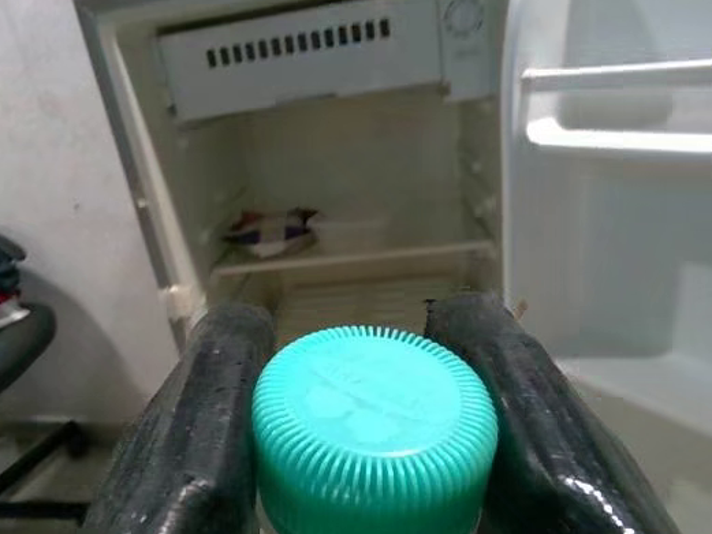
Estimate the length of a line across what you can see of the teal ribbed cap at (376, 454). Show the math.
Actual size ≈ 2.8 cm
Edge pixels: (258, 454), (492, 454)
Size in pixels = 492 - 258 = 234 px
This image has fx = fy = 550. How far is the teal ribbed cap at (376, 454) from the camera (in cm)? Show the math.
Distance from the camera = focal length · actual size / size in pixels = 550 · 2.8 / 234 = 6.6 cm
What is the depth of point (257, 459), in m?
0.067
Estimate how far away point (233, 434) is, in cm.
6.4
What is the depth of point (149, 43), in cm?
66.0
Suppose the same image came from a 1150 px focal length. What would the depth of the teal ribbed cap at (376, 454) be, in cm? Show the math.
Distance from the camera = focal length · actual size / size in pixels = 1150 · 2.8 / 234 = 13.8 cm
